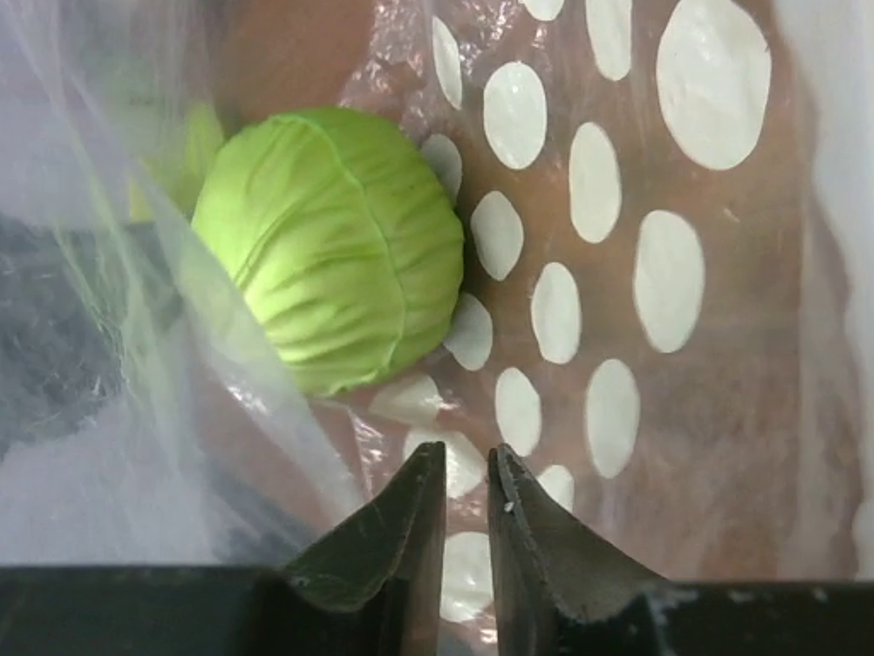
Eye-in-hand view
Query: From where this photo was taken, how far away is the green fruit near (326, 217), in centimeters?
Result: 20.3 cm.
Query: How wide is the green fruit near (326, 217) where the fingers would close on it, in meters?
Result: 0.076 m.
